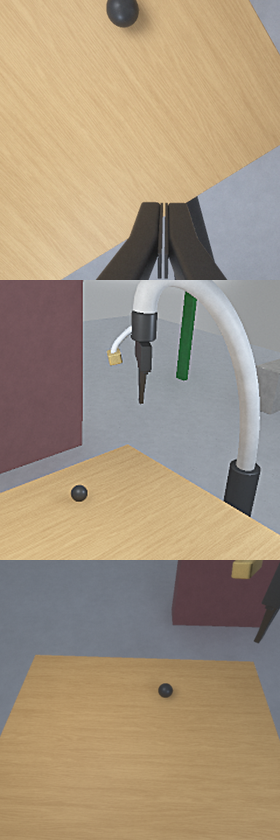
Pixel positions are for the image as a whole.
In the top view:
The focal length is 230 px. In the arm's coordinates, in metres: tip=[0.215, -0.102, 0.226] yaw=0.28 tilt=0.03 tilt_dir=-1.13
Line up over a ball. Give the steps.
Ball: pixel (122, 9)
Going straight down, the gripper lands at: (165, 119)
Gap right in the picture ≈ -0.055 m
Gap up in the picture ≈ 0.145 m
Picture right, in the arm's axes = (cos(yaw), sin(yaw)) = (cos(0.28), sin(0.28)) = (0.961, 0.276)
Picture up, in the arm's axes = (-sin(yaw), cos(yaw)) = (-0.276, 0.961)
Move = gap right × picture right + gap up × picture up = -0.055 × (0.961, 0.276) + 0.145 × (-0.276, 0.961) = (-0.093, 0.124) m
New position = tip + move = (0.215, -0.102) + (-0.093, 0.124) = (0.122, 0.022) m
Distance to move = √((-0.093)² + 0.124²) = 0.155 m
Already lined up (within 0.02 m)? 0.155 ≥ 0.02, so no
